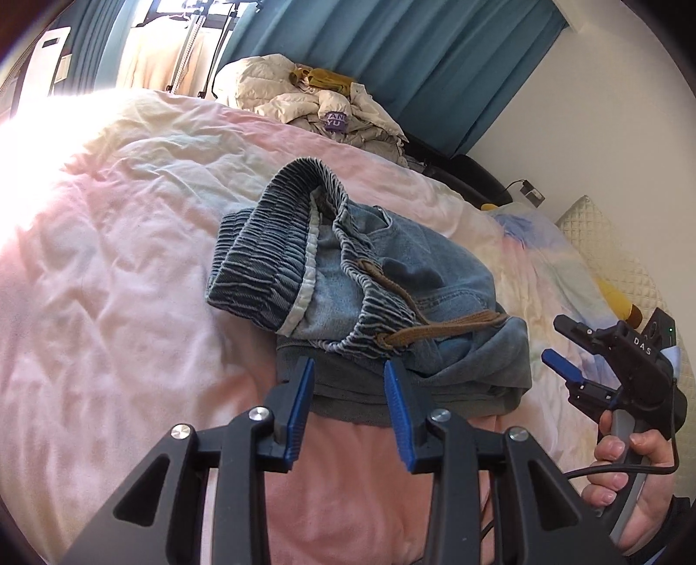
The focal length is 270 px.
Range to the spot at pixel (538, 210)?
(A) 251.9cm
(B) 120.2cm
(C) 57.4cm
B

Which is closer to the camera if you compare the spot at pixel (418, 81) and the spot at pixel (532, 218)?
(A) the spot at pixel (418, 81)
(B) the spot at pixel (532, 218)
B

Range to the spot at pixel (451, 198)?
(A) 43.9cm
(B) 28.9cm
(C) 66.5cm
(D) 19.1cm
C

Check whether the distance from the camera to the spot at pixel (220, 315) exceeds 10cm.
(A) No
(B) Yes
B

What's the depth to the spot at pixel (407, 102)?
(A) 123.6cm
(B) 82.8cm
A

